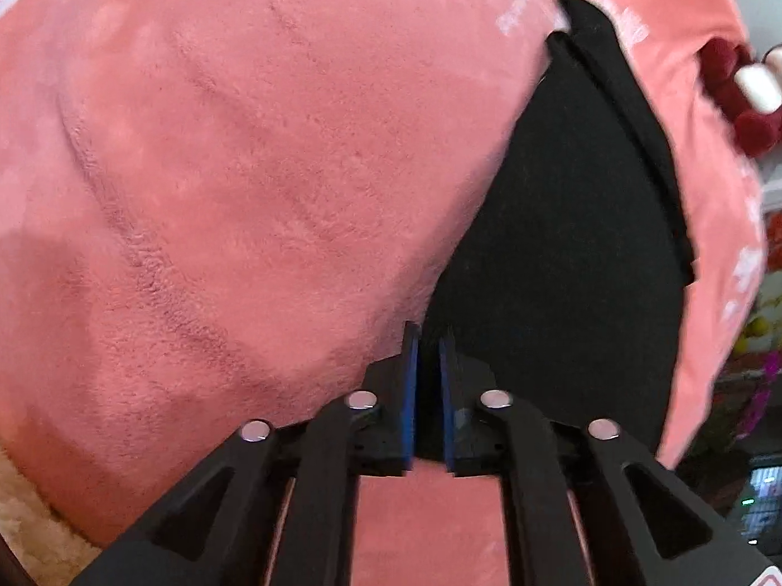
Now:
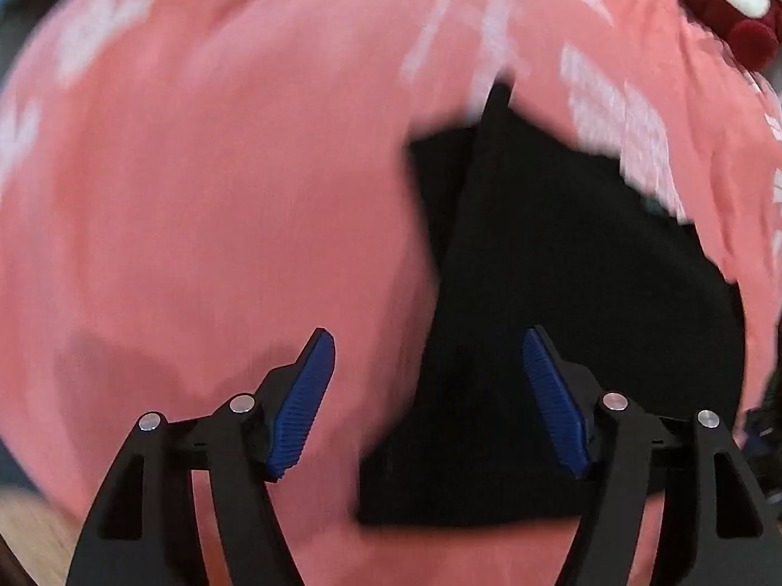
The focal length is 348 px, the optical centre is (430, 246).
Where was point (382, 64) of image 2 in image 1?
[482, 9]
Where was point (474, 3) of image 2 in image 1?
[549, 1]
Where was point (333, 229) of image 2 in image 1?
[433, 113]
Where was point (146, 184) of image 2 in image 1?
[235, 0]
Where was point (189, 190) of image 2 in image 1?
[286, 21]
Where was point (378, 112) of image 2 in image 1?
[479, 42]
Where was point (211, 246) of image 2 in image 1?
[298, 76]
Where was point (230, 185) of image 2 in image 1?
[335, 34]
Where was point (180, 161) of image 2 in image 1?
out of view
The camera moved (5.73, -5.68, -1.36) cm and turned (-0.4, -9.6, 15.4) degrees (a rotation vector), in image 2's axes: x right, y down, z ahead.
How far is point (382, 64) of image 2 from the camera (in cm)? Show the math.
Match in image 1: (482, 9)
Lens distortion: too large to triangulate
Estimated depth: about 21.4 cm
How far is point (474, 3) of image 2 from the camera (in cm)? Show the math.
Match in image 1: (549, 1)
Lens distortion: too large to triangulate
Estimated depth: about 28.9 cm
